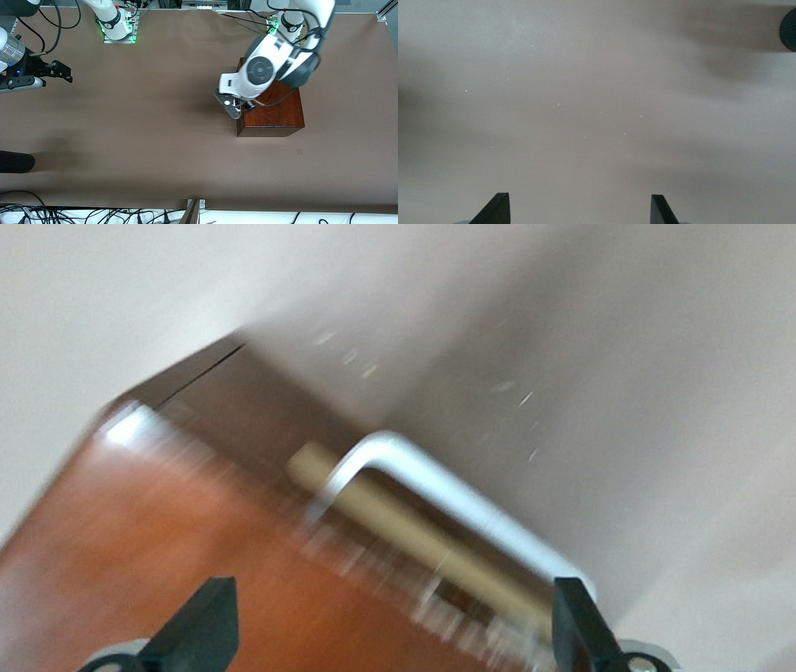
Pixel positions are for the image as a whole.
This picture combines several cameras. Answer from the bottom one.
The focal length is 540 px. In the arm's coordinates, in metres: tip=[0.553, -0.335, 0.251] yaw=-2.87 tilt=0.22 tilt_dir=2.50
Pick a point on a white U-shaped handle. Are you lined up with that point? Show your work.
White U-shaped handle: pixel (441, 494)
Spot straight below the gripper: (381, 468)
Error right in the picture ≈ 0.030 m
Error up in the picture ≈ -0.016 m
Picture right, in the arm's axes = (cos(yaw), sin(yaw)) = (cos(-2.87), sin(-2.87)) = (-0.963, -0.268)
Picture up, in the arm's axes = (-sin(yaw), cos(yaw)) = (0.268, -0.963)
Move = error right × picture right + error up × picture up = 0.030 × (-0.963, -0.268) + (-0.016) × (0.268, -0.963) = (-0.033, 0.007) m
New position = tip + move = (0.553, -0.335) + (-0.033, 0.007) = (0.520, -0.328) m
Distance to move = √((-0.033)² + 0.007²) = 0.034 m
Lined up (within 0.02 m)? 0.034 ≥ 0.02, so no
